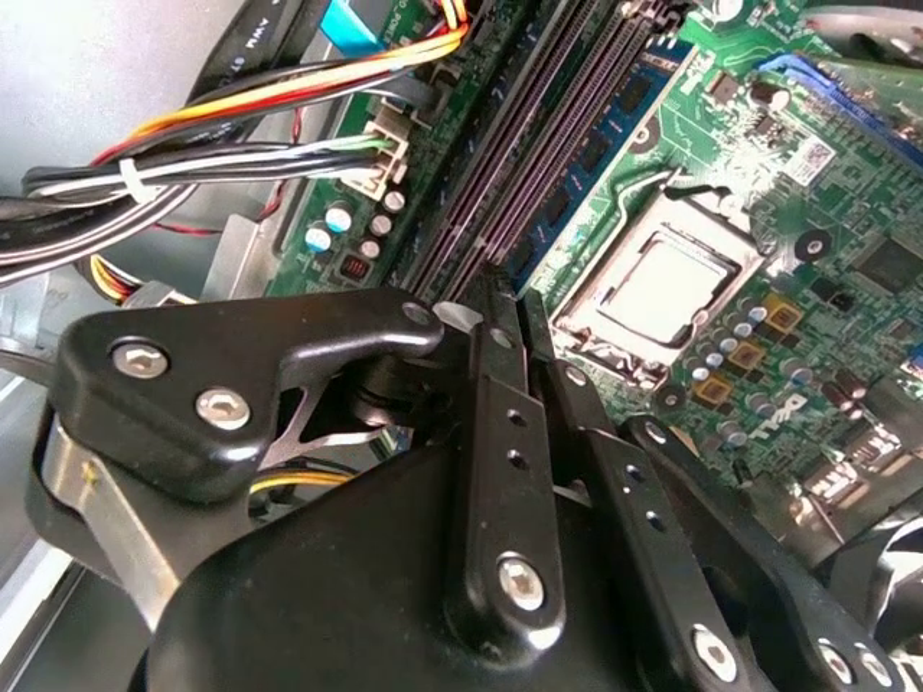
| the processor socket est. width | 6 cm |
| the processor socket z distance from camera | 19 cm |
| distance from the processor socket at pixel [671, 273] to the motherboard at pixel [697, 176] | 3 cm |
